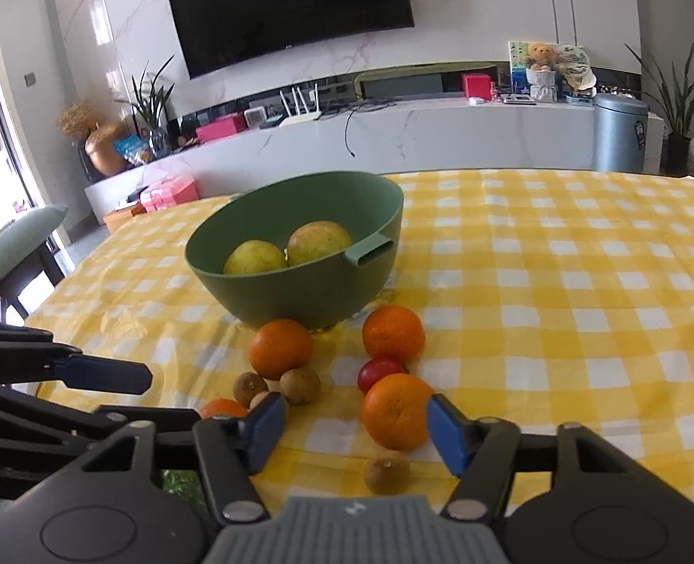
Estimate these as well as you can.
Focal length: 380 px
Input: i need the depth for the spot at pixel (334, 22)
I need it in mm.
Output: About 1493 millimeters.
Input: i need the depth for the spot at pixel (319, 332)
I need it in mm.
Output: About 312 millimeters.
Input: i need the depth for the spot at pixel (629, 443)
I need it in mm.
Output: About 168 millimeters.
